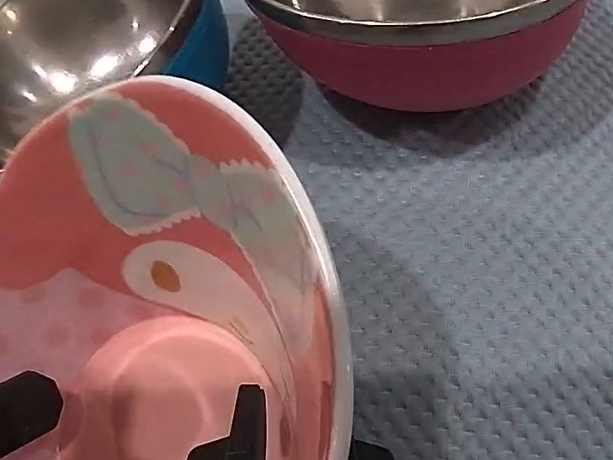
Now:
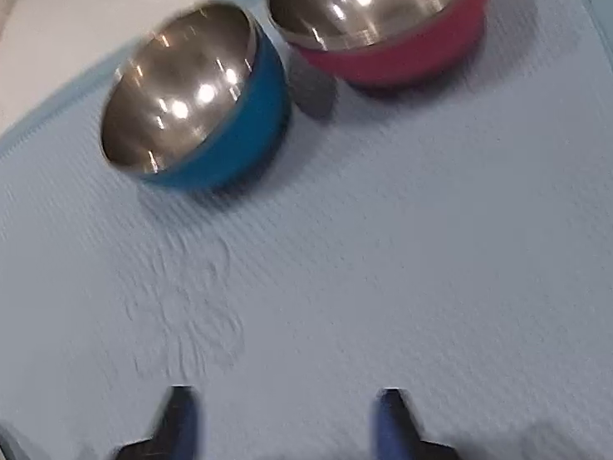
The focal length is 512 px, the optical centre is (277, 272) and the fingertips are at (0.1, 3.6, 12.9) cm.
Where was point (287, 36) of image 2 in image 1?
out of view
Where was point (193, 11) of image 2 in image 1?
out of view
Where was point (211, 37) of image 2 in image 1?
out of view
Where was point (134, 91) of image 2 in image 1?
[2, 47]
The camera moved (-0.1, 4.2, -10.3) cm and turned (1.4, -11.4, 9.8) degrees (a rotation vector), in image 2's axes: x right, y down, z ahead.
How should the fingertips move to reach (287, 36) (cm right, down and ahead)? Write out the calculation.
Same point in image 1: out of view, so can't triangulate
Estimated depth ≈ 23.5 cm
Right of the camera ≈ 0.5 cm
Down from the camera ≈ -11.7 cm
From the fingertips = (right, down, depth) − fingertips = (0.5, -11.7, 23.5) − (0.1, 3.6, 12.9) = (0.4, -15.3, 10.6) cm
Would closing now pinch that exact spot? no
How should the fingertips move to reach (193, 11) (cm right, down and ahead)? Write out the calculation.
Same point in image 1: out of view, so can't triangulate
Estimated depth ≈ 29.0 cm
Right of the camera ≈ -5.2 cm
Down from the camera ≈ -16.5 cm
From the fingertips = (right, down, depth) − fingertips = (-5.2, -16.5, 29.0) − (0.1, 3.6, 12.9) = (-5.3, -20.1, 16.1) cm
Would closing now pinch that exact spot? no
